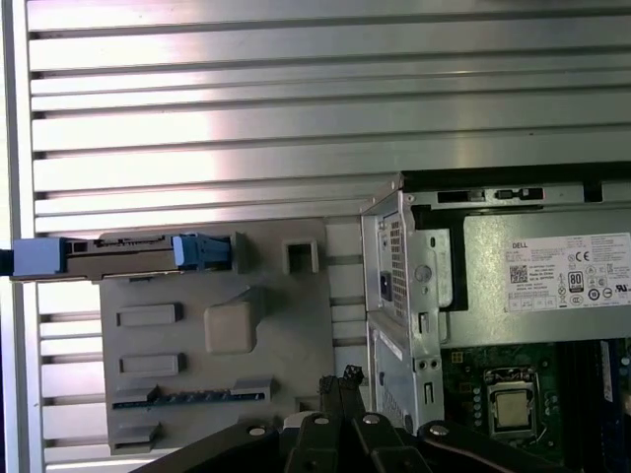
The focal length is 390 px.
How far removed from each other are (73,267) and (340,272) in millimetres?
228

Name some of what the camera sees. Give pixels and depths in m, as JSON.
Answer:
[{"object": "disk", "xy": [129, 254], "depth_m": 0.223}]

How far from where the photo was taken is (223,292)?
370mm

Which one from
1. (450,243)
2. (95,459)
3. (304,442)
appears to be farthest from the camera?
(95,459)

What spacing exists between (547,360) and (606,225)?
0.625 feet

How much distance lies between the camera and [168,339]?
0.366 metres

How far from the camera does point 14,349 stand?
37.1 centimetres

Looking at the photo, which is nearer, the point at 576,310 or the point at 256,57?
the point at 576,310

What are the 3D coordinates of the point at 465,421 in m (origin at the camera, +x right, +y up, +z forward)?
(0.139, -0.167, 0.358)

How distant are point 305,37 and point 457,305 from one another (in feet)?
1.010

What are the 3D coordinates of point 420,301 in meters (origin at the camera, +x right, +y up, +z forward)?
(0.057, -0.032, 0.210)

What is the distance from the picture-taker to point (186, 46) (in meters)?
0.384

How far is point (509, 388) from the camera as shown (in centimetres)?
35.8

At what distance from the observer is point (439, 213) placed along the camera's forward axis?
8.46 inches

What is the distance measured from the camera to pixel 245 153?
38.2 cm

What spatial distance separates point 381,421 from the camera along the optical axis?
0.111 m

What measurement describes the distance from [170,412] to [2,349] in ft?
0.571
